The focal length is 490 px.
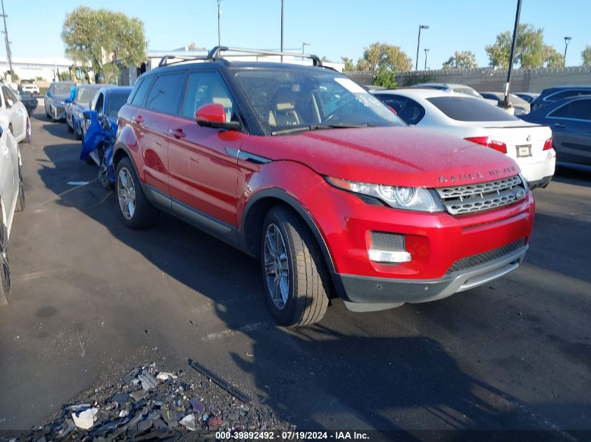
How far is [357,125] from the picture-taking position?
165 inches

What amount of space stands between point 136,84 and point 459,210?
4.70 meters

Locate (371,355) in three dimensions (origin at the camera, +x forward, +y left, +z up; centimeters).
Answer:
(335, -52, -91)

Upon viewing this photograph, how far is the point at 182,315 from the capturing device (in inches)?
154

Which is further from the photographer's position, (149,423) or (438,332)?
(438,332)

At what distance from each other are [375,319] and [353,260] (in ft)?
3.17

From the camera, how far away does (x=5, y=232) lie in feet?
14.4

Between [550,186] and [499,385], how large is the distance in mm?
7020

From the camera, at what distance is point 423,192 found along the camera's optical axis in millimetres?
3021

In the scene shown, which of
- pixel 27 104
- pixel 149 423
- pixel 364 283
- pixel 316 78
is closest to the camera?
pixel 149 423

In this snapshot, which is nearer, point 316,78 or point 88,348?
point 88,348

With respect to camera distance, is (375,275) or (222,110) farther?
(222,110)

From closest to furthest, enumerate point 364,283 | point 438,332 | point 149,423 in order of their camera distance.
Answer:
1. point 149,423
2. point 364,283
3. point 438,332

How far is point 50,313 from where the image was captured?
3953 mm

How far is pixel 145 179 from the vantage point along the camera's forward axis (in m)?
5.46

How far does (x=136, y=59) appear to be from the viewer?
142 ft

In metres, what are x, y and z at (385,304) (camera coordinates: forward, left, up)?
(3.40, -0.62, -0.58)

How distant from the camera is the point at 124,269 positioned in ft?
16.0

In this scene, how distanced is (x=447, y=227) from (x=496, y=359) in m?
1.04

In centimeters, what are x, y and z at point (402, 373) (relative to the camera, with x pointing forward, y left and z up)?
(314, -68, -97)

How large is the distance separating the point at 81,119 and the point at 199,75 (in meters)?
9.51

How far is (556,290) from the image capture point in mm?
4359

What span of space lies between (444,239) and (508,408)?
1.02 metres
